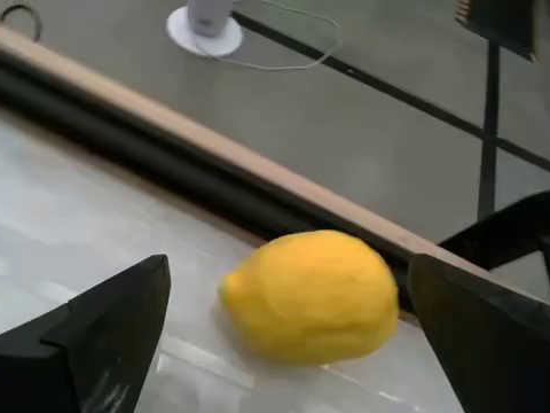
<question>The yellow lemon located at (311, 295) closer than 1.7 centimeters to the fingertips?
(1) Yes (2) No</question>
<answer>(2)</answer>
